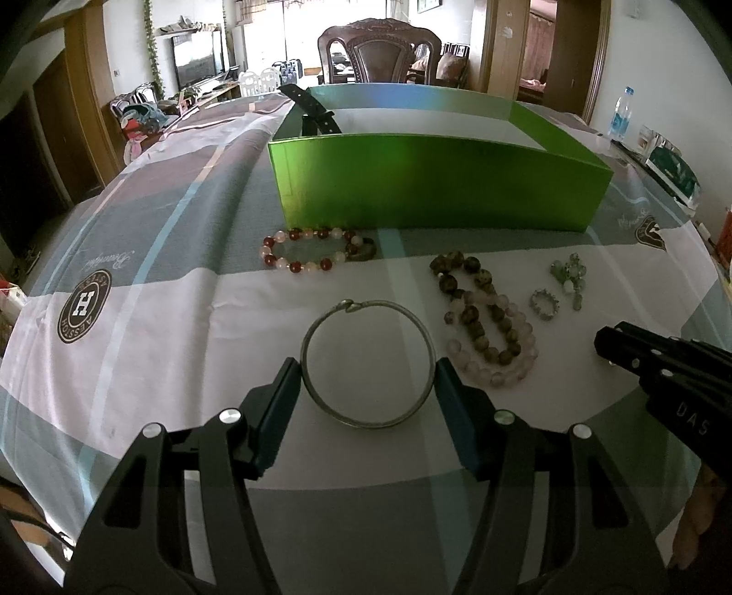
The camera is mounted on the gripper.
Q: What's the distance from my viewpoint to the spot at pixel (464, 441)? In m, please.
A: 0.071 m.
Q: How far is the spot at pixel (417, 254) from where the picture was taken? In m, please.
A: That's 0.187 m.
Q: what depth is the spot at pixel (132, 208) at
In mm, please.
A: The camera is 248 mm from the spot at pixel (132, 208).
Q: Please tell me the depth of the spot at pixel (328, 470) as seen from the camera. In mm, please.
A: Its depth is about 104 mm.
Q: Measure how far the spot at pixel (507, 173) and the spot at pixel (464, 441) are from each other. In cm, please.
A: ~17.2 cm
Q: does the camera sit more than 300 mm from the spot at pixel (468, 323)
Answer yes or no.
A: no
